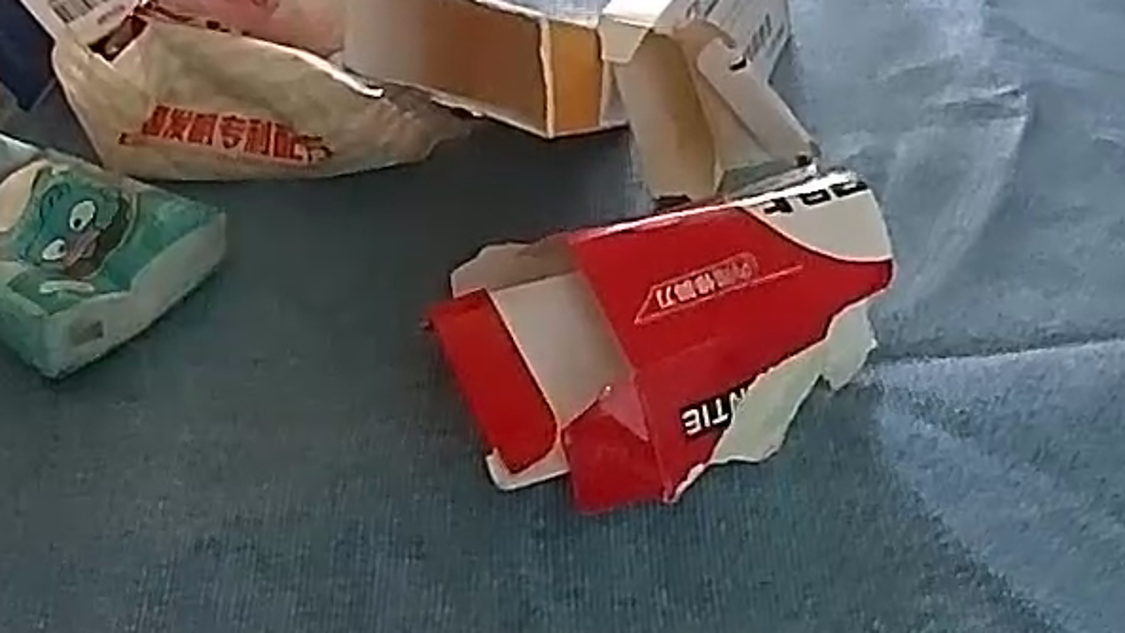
Q1. Give me the longest visible dimension of the torn red carton near x=625, y=355. In m, please. A rough figure will do. Number only.
A1. 0.08

Q2. The torn red carton near x=625, y=355 is how far from the trash near x=67, y=260, in m? A rough figure will do. Number only.
A2. 0.14

Q3. Quick check: width of the torn red carton near x=625, y=355, in m? A rough figure will do. Number only.
A3. 0.05

Q4. Find the distance between the torn red carton near x=625, y=355 and the camera. In m, please. A rough figure will do. Number only.
A4. 0.21

